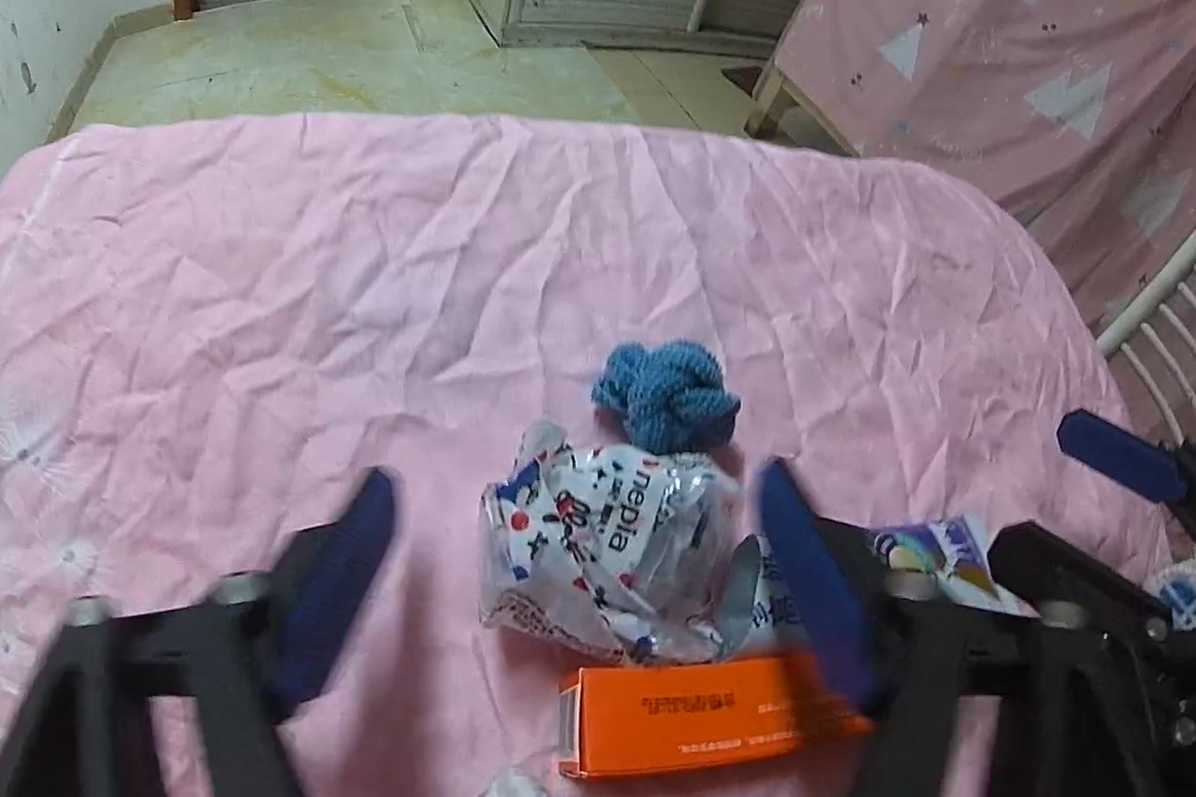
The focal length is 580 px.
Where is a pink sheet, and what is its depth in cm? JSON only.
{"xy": [183, 327], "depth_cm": 14.4}
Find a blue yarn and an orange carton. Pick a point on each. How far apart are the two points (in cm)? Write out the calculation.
Blue yarn: pixel (666, 391), depth ≈ 14.2 cm
Orange carton: pixel (625, 720), depth ≈ 9.4 cm
Offset in the image plane ≈ 6.3 cm
Depth offset = 14.2 - 9.4 = 4.8 cm
Total distance = sqrt(offset in the image plane^2 + depth offset^2) = sqrt(6.3^2 + 4.8^2) = 7.9 cm
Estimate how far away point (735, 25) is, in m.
2.043
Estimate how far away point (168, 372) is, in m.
0.134
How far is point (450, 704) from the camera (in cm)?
10.7
